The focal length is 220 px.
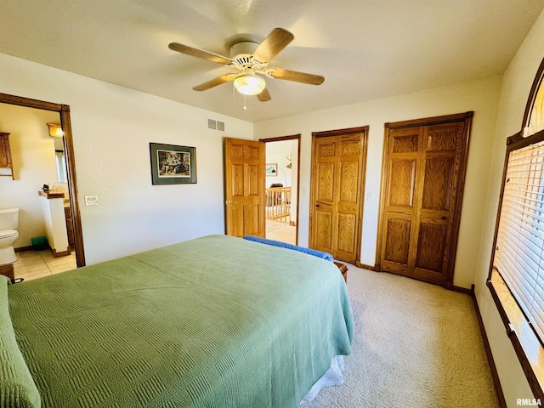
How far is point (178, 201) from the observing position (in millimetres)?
3365

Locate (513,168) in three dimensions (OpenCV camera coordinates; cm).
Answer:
(188, -27, 174)

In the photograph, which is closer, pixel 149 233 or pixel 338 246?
pixel 149 233

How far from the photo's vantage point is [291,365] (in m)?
1.10

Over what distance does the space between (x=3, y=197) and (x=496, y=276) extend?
652 cm

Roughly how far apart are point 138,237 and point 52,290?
5.84 ft

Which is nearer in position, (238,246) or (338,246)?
(238,246)

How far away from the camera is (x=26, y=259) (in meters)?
3.54

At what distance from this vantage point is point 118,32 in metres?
1.67

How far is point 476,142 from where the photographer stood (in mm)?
2486

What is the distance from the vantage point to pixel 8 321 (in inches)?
33.1

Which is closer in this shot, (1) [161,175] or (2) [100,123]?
(2) [100,123]

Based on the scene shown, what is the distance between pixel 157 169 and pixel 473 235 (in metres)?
4.02

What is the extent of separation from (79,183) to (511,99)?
427 cm

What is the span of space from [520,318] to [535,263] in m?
0.41

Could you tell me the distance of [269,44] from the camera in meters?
1.41

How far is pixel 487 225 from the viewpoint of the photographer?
2.31 m

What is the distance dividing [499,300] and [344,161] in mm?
2326

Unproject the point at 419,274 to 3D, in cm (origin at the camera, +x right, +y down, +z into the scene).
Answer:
(194, 94, 295)

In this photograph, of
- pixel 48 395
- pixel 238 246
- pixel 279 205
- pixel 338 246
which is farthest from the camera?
pixel 279 205

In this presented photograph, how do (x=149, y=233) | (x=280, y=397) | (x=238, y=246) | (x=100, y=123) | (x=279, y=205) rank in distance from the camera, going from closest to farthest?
(x=280, y=397) → (x=238, y=246) → (x=100, y=123) → (x=149, y=233) → (x=279, y=205)

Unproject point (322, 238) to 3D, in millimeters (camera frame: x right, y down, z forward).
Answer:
(857, 583, 3793)

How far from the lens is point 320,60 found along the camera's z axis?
79.9 inches
